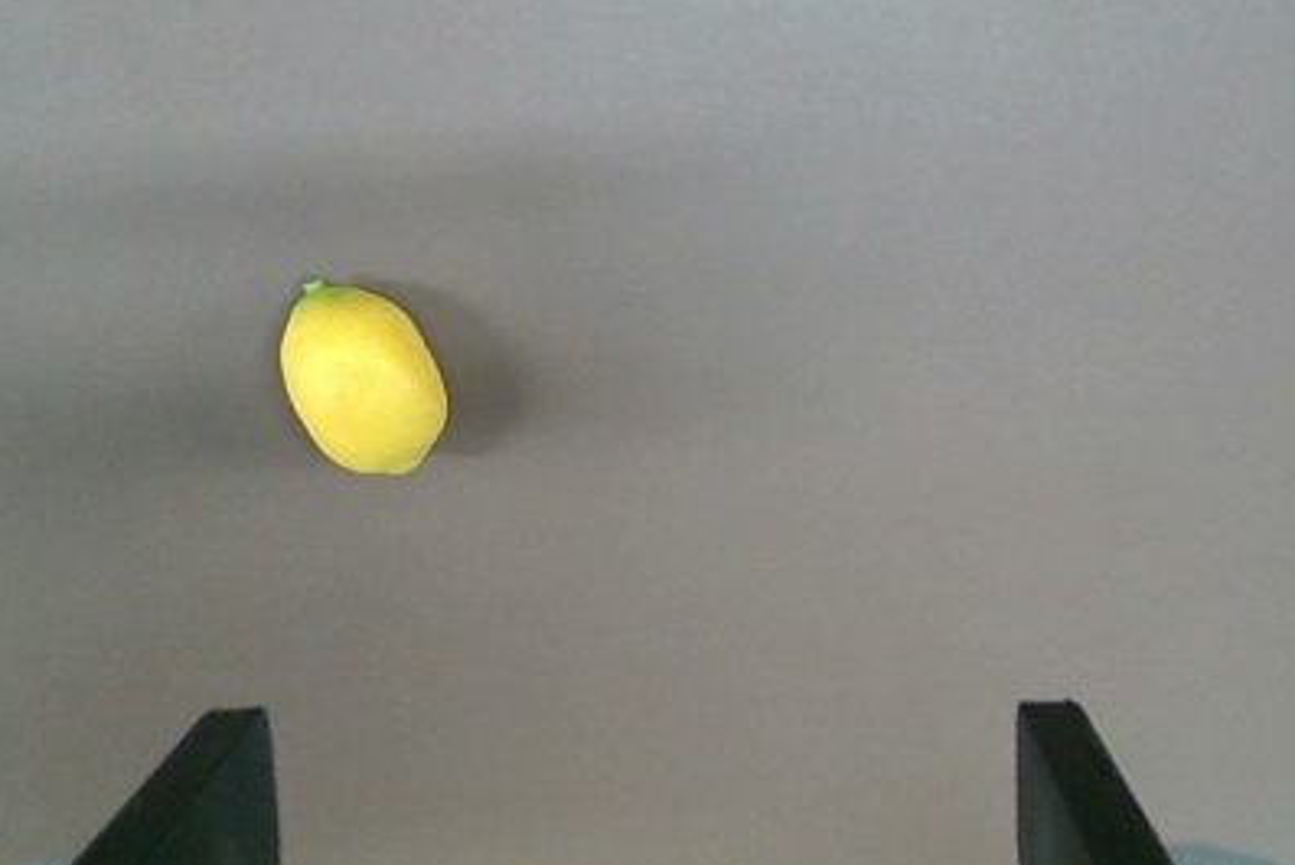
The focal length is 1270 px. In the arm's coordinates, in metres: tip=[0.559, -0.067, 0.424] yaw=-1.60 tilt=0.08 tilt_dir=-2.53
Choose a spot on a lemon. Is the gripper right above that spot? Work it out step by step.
Lemon: pixel (357, 363)
Spot straight below the gripper: (654, 226)
Gap right in the picture ≈ -0.124 m
Gap up in the picture ≈ -0.046 m
Picture right, in the arm's axes = (cos(yaw), sin(yaw)) = (cos(-1.60), sin(-1.60)) = (-0.029, -1.000)
Picture up, in the arm's axes = (-sin(yaw), cos(yaw)) = (1.000, -0.029)
Move = gap right × picture right + gap up × picture up = -0.124 × (-0.029, -1.000) + (-0.046) × (1.000, -0.029) = (-0.042, 0.125) m
Target = tip + move = (0.559, -0.067) + (-0.042, 0.125) = (0.517, 0.058) m
Distance to move = √((-0.042)² + 0.125²) = 0.132 m
Lined up (within 0.02 m)? 0.132 ≥ 0.02, so no
